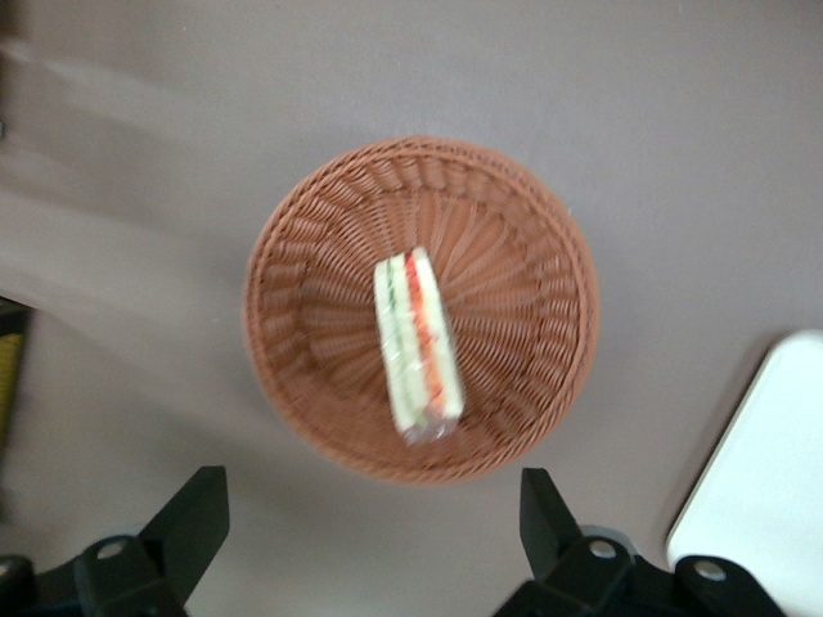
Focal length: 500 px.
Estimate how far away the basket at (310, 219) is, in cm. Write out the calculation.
Physical span ≈ 28.8 cm
Edge pixels: (243, 310), (597, 310)
Span in pixels = 597 − 243 = 354 px
Depth = focal length × physical span / span in pixels = 500 × 28.8 / 354 = 40.7 cm
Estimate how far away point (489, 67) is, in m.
0.419
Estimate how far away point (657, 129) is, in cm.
42.4
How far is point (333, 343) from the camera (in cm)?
45.9
